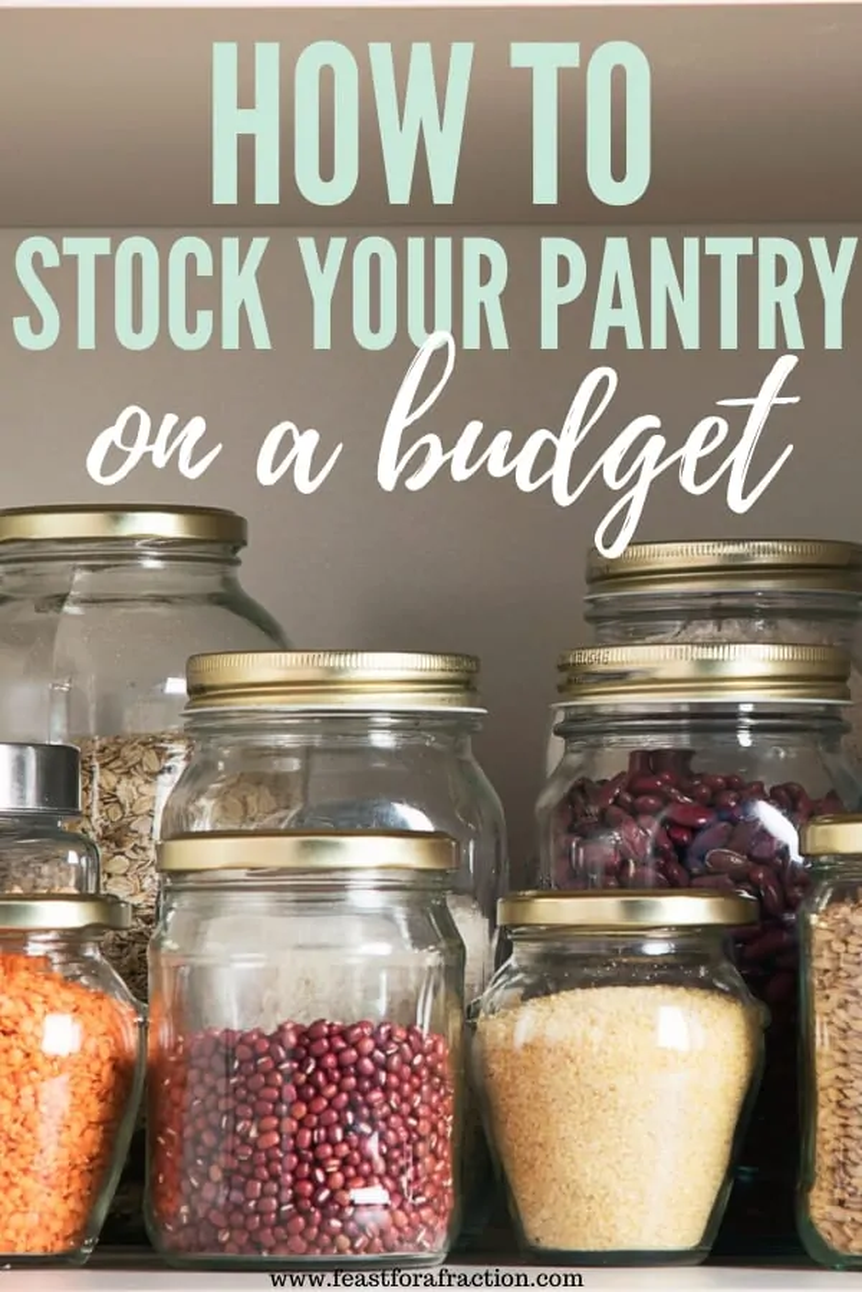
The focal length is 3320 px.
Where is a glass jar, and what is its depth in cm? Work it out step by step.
Location: (306, 1052)
Opposite edges: (298, 1264), (311, 837)
Size in the image = √((311 − 298)² + (1264 − 837)²) = 427 px
Actual size ≈ 12.0 cm
Depth = focal length × actual size / size in the image = 3320 × 12.0 / 427 = 93.3 cm
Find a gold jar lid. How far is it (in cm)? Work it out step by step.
Location: (308, 850)
Opposite edges: (158, 853), (457, 850)
Size in the image = √((457 − 158)² + (853 − 850)²) = 299 px
Actual size ≈ 8.4 cm
Depth = focal length × actual size / size in the image = 3320 × 8.4 / 299 = 93.3 cm
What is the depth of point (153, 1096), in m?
0.951
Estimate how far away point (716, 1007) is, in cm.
94.4
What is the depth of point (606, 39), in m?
0.982
